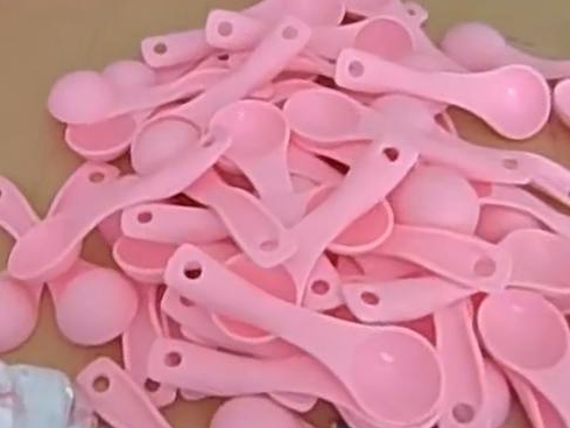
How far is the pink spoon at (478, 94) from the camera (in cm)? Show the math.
Edges: (343, 50), (550, 115)
True span parallel to the image plane: about 10.7 cm
Apparent span = sqrt((550 - 343)^2 + (115 - 50)^2) = 217 px
Focal length: about 880 px
Distance = focal length * true span / apparent span = 880 * 10.7 / 217 = 43.4 cm
